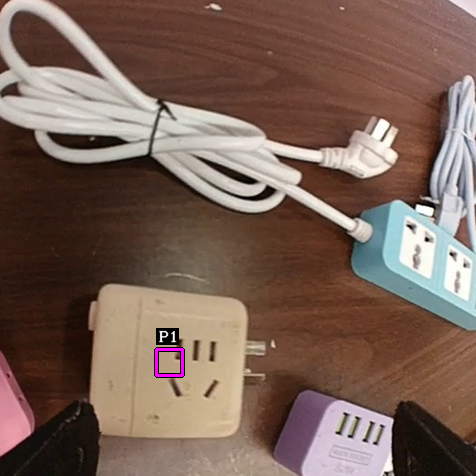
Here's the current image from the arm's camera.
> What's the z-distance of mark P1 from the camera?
124 millimeters
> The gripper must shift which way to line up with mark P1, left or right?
left
